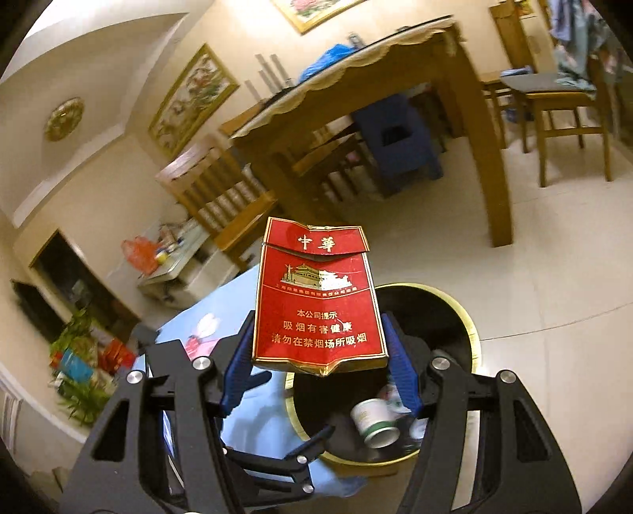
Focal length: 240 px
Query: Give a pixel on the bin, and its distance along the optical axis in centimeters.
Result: [471, 340], 21.3 cm
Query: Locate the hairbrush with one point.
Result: No hairbrush in this image.
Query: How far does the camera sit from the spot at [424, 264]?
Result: Approximately 93.5 cm.
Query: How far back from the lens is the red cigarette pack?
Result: Approximately 12.4 cm.
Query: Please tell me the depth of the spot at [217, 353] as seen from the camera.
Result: Approximately 8.3 cm.
